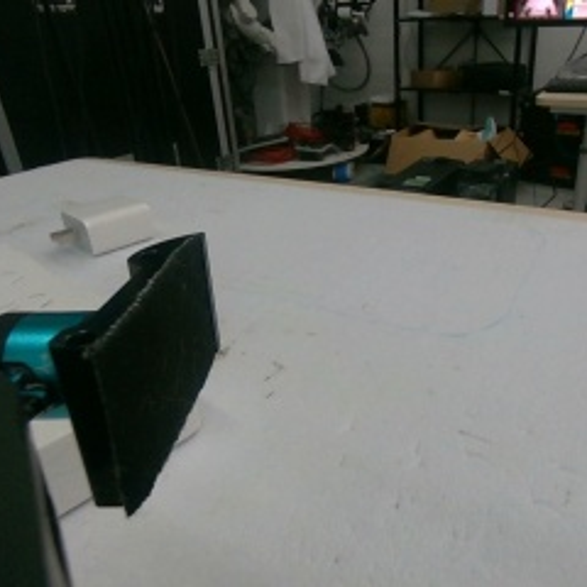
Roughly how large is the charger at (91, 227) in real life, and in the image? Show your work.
True size ~ 6.6 cm
Endpoints: (59, 231), (151, 221)
Size in the image = sqrt((151 - 59)**2 + (231 - 221)**2) = 93 px
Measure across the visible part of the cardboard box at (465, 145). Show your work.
True size ~ 67.7 cm
Endpoints: (388, 150), (523, 142)
Size in the image = sqrt((523 - 388)**2 + (150 - 142)**2) = 135 px
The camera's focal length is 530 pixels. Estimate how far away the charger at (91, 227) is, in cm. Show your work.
Distance from the camera = focal length * true size / size in the image = 530 * 6.6 / 93 = 37.6 cm
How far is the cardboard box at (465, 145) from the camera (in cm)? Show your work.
Distance from the camera = focal length * true size / size in the image = 530 * 67.7 / 135 = 265.8 cm
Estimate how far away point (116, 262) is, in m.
0.370
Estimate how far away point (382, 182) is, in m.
2.917
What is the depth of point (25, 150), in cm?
163.3
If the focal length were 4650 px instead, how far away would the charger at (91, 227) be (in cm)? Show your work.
Distance from the camera = focal length * true size / size in the image = 4650 * 6.6 / 93 = 330.0 cm
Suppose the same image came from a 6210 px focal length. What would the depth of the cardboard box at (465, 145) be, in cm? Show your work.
Distance from the camera = focal length * true size / size in the image = 6210 * 67.7 / 135 = 3114.2 cm
